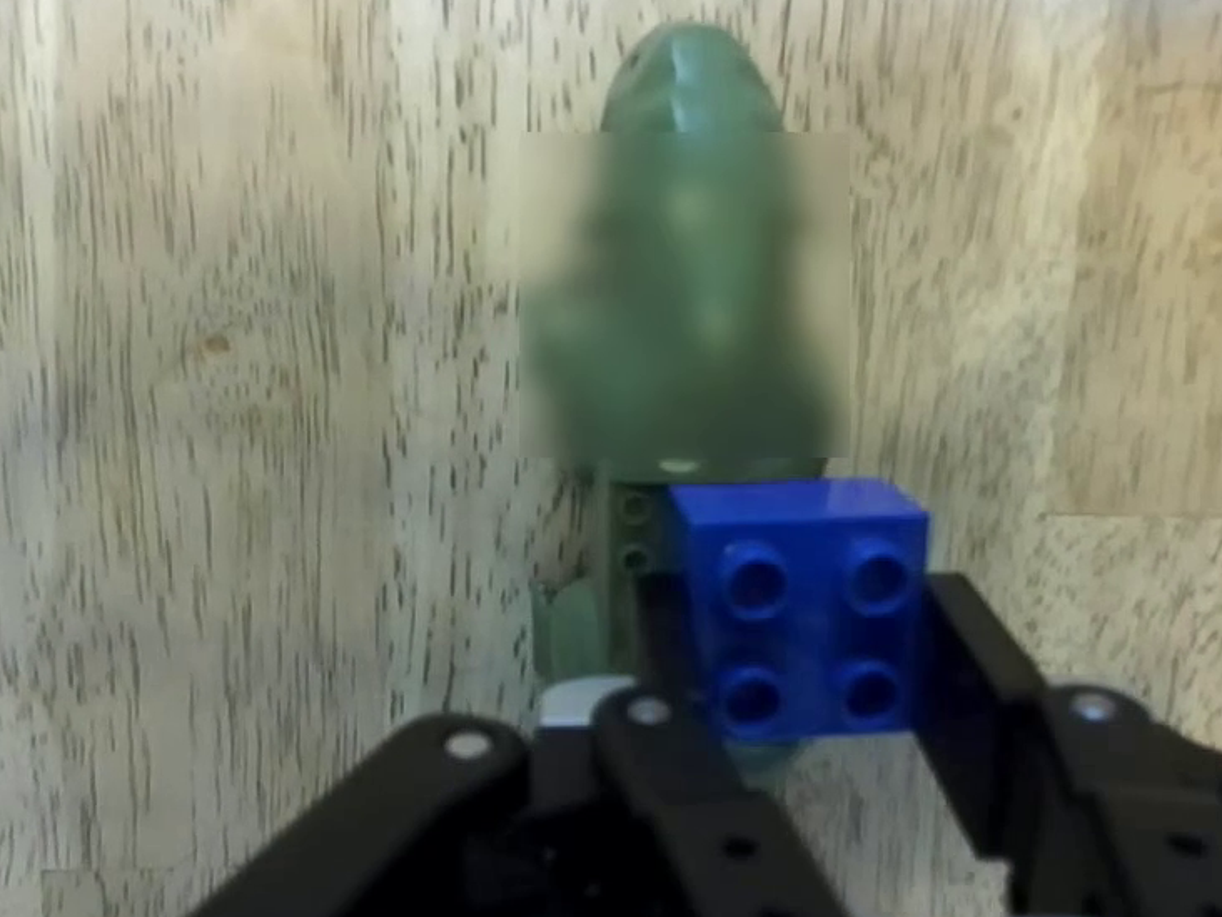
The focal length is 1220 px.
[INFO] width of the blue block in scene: 3.1 centimeters
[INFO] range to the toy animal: 16.9 centimeters
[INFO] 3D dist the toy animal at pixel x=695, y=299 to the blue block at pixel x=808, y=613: 4.6 centimeters
